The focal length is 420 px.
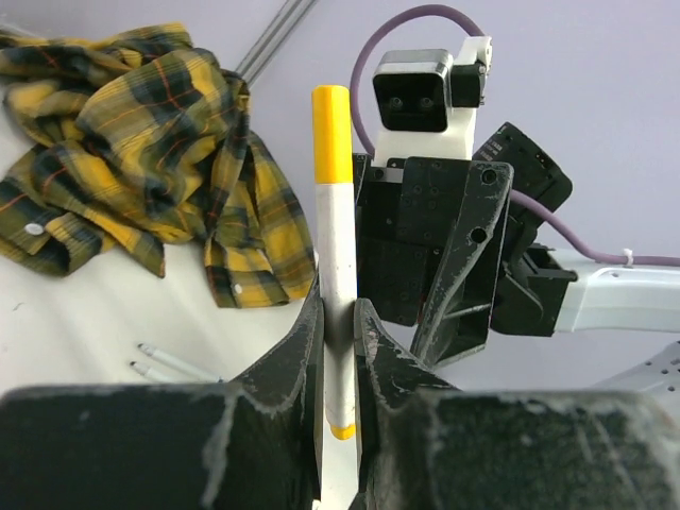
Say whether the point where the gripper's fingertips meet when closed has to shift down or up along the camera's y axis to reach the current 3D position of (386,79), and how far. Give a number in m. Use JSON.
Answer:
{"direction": "up", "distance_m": 0.117}

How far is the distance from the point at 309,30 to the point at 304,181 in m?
0.292

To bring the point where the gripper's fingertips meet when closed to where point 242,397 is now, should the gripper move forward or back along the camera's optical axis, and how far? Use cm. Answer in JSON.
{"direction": "back", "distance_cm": 11.0}

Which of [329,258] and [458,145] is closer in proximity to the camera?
[329,258]

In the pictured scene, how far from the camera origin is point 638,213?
64.8cm

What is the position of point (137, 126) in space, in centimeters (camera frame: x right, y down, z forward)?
(-20.4, -12.4, 40.1)

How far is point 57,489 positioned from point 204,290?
470 millimetres

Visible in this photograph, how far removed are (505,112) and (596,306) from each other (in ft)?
1.552

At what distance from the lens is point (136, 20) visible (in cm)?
63.1

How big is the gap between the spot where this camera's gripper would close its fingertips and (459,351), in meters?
0.095

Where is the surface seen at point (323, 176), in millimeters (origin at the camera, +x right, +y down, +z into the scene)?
(-7, -25, 133)

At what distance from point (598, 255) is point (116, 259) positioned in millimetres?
446

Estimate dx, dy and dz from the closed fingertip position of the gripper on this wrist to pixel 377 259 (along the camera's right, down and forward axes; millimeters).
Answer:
(21, -16, 103)

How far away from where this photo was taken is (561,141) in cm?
67.3

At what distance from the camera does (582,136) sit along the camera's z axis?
2.170 ft

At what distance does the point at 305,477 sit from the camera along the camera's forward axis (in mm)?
70

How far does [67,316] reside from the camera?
334 mm

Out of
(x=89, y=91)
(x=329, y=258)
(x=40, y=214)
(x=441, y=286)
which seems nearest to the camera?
(x=329, y=258)

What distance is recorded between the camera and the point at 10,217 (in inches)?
13.36

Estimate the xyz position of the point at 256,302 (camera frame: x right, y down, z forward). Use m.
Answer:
(-0.114, 0.061, 0.526)

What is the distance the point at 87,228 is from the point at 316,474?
0.388 metres

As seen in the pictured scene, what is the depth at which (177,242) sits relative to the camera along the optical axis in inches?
19.19

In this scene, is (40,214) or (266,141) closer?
(40,214)

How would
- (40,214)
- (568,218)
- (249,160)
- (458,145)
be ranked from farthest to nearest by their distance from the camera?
(568,218)
(249,160)
(40,214)
(458,145)

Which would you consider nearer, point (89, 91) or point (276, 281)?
point (89, 91)

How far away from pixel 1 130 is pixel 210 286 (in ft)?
0.856

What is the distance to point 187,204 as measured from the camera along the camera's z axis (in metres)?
0.510
